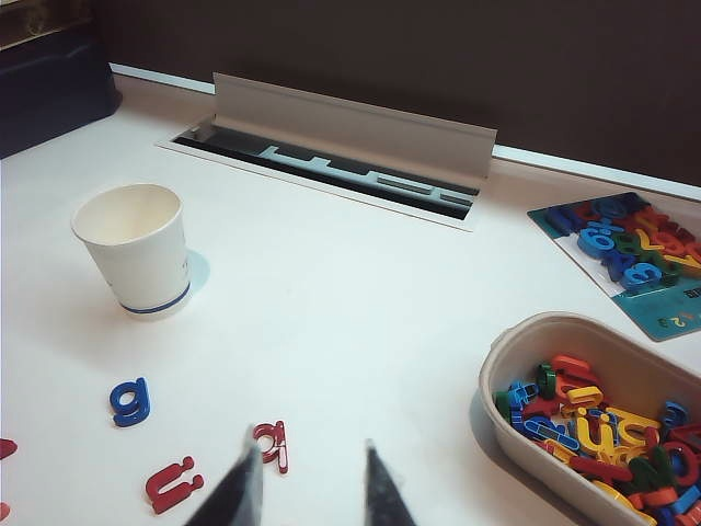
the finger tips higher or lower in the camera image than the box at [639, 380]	lower
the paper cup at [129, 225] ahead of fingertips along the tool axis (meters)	0.280
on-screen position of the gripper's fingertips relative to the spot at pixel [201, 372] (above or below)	below
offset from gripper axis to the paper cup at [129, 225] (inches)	left 6.8, down 3.8
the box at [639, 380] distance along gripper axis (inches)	6.6
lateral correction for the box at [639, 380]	right
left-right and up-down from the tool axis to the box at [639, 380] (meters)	right 0.181, down 0.144
